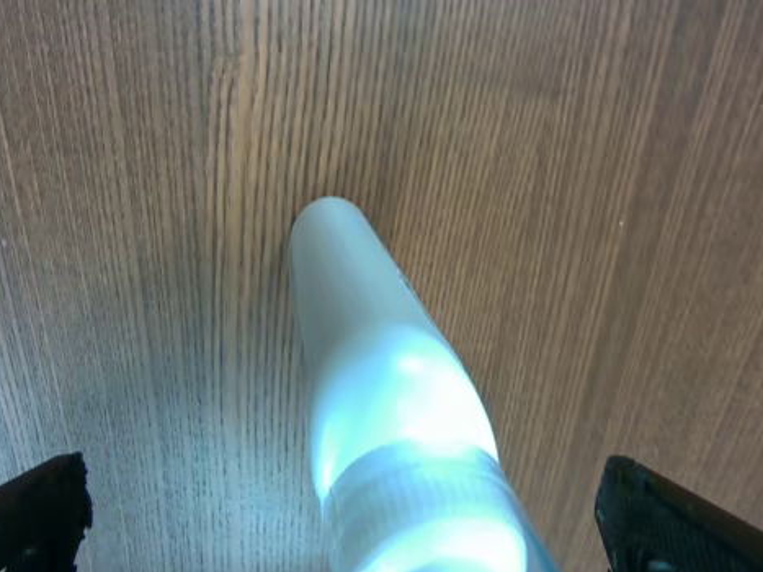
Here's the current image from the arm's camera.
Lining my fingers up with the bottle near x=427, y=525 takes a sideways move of 0.012 meters to the right.
